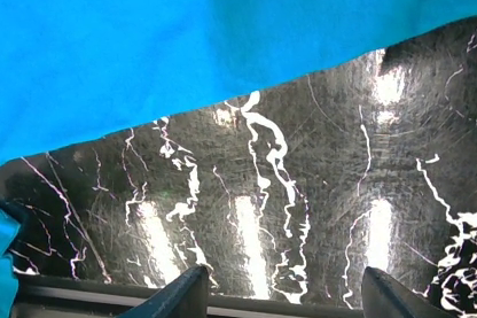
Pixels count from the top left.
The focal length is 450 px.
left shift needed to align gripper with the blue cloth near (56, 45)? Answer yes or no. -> yes
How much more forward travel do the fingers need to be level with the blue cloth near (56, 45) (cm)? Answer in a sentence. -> For the fingertips to be even with the blue cloth near (56, 45), the arm must advance 11.1 cm.
